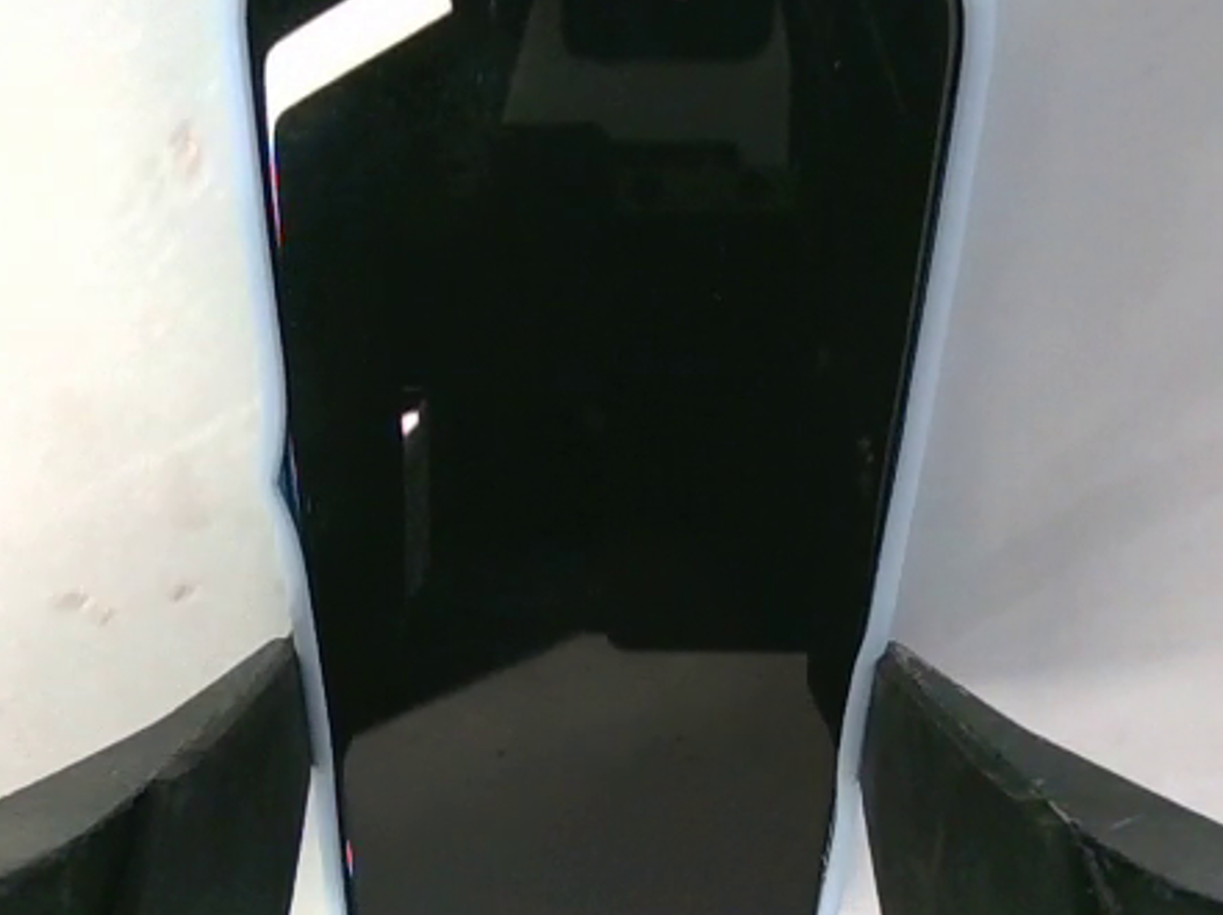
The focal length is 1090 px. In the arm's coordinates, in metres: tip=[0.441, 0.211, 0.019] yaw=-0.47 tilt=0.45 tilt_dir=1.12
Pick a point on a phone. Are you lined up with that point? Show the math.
Phone: pixel (600, 167)
Spot straight below the gripper: (589, 659)
Offset right in the picture ≈ 0.002 m
Offset up in the picture ≈ 0.066 m
Picture right, in the arm's axes = (cos(yaw), sin(yaw)) = (cos(-0.47), sin(-0.47)) = (0.892, -0.453)
Picture up, in the arm's axes = (-sin(yaw), cos(yaw)) = (0.453, 0.892)
Move = offset right × picture right + offset up × picture up = 0.002 × (0.892, -0.453) + 0.066 × (0.453, 0.892) = (0.032, 0.058) m
Target = tip + move = (0.441, 0.211) + (0.032, 0.058) = (0.473, 0.269) m
Length of the move = √(0.032² + 0.058²) = 0.066 m
Lined up (within 0.02 m)? 0.066 ≥ 0.02, so no
